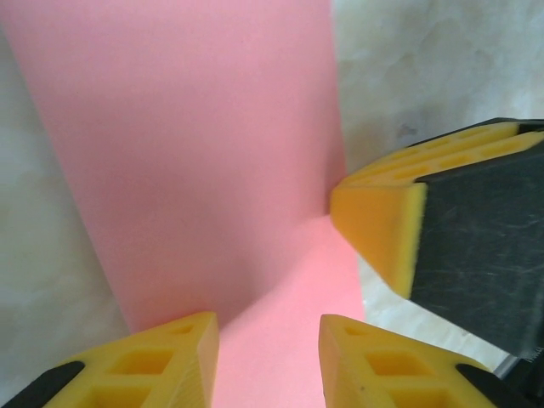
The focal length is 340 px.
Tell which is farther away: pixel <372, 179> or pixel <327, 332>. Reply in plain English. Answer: Depth comparison of pixel <372, 179> and pixel <327, 332>: the farther is pixel <372, 179>.
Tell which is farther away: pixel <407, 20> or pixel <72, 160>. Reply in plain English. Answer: Depth comparison of pixel <407, 20> and pixel <72, 160>: the farther is pixel <407, 20>.
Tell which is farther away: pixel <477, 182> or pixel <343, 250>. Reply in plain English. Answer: Depth comparison of pixel <477, 182> and pixel <343, 250>: the farther is pixel <343, 250>.
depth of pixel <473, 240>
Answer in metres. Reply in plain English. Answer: Relative to the camera, pixel <473, 240> sits at a depth of 0.078 metres.
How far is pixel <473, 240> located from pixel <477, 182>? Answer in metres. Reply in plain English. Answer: From pixel <473, 240> to pixel <477, 182> it is 0.014 metres.
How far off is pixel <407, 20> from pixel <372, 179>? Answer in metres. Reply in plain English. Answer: A straight line from pixel <372, 179> to pixel <407, 20> would be 0.075 metres long.
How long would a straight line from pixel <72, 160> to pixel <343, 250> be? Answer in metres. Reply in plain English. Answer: The vector from pixel <72, 160> to pixel <343, 250> has a length of 0.103 metres.
